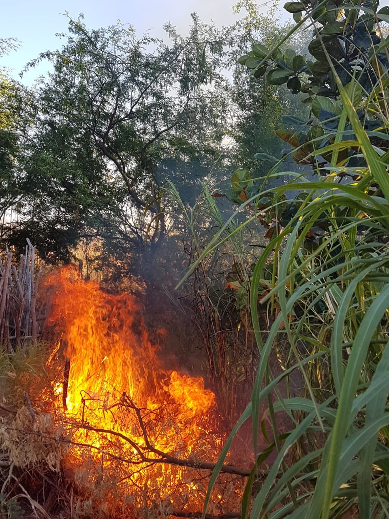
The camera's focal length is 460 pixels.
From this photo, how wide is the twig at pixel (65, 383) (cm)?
Maybe 4.5 centimeters.
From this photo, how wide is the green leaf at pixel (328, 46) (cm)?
Maybe 13.1 centimeters.
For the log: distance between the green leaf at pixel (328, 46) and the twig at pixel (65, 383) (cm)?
Straight line: 315.6 centimeters.
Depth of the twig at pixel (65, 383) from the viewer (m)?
Somewhere near 3.862 meters.
